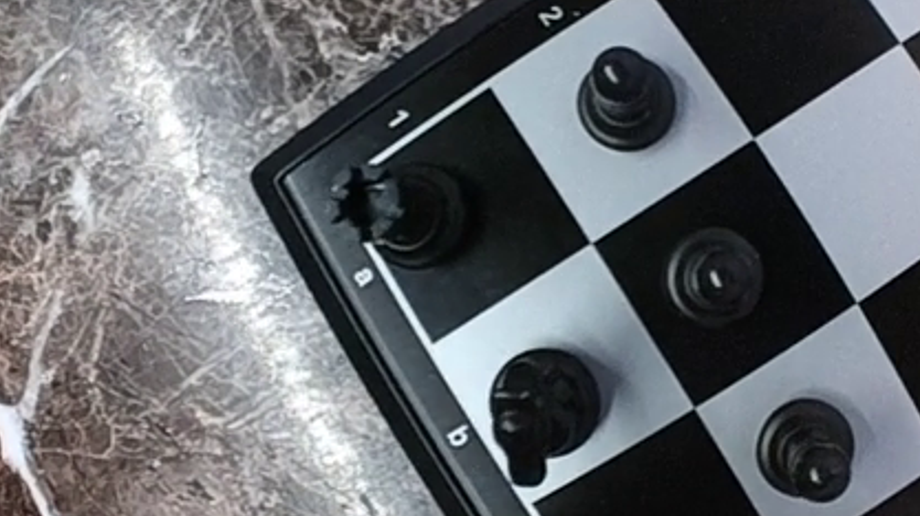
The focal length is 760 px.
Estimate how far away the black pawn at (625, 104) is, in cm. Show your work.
Actual size ~ 1.5 cm
Opposite edges: (602, 144), (651, 62)
Size in pixels = sqrt((651 - 602)**2 + (144 - 62)**2) = 96 px
Distance from the camera = focal length * actual size / size in pixels = 760 * 1.5 / 96 = 11.9 cm
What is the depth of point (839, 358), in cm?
11.4
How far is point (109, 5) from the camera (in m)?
0.16
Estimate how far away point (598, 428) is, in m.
0.12
